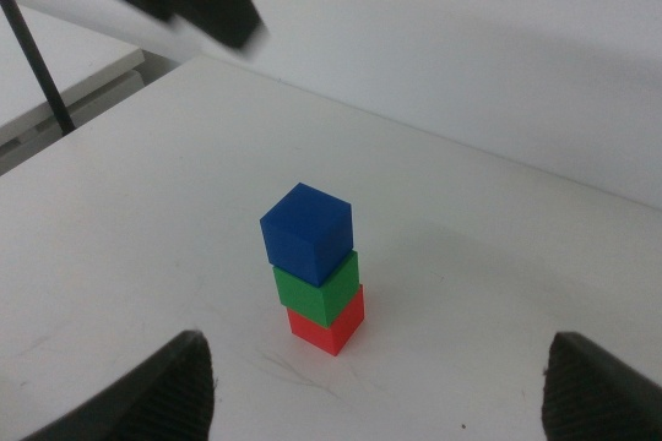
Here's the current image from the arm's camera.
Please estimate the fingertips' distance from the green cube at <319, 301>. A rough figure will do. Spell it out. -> three hundred twenty-four millimetres
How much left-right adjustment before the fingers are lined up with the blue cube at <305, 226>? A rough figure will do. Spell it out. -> forty-one millimetres to the left
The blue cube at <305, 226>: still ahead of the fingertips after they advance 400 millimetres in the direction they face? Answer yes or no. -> no
